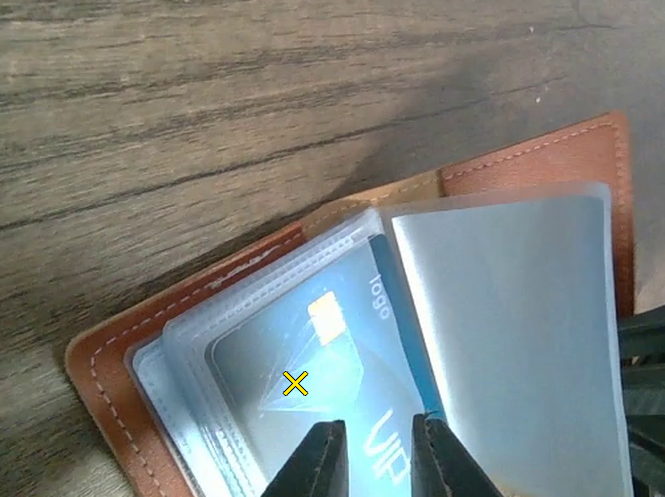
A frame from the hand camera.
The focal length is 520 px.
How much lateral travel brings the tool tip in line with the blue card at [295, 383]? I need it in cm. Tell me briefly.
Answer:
Taken left-right from the claw, the blue card at [295, 383] is located 1.9 cm left.
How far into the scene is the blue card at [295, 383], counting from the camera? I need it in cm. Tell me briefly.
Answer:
The camera is separated from the blue card at [295, 383] by 11.6 cm.
